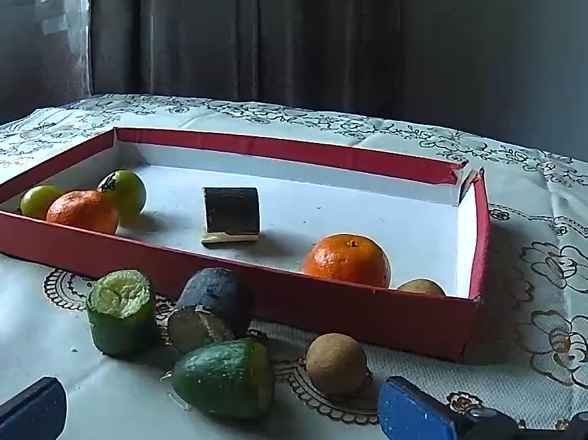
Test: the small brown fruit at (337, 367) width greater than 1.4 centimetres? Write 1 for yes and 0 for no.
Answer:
1
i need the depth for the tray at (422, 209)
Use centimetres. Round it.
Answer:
approx. 35 centimetres
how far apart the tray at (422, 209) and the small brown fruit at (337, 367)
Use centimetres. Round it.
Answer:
approx. 21 centimetres
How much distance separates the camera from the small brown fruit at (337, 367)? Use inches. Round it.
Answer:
approx. 7 inches
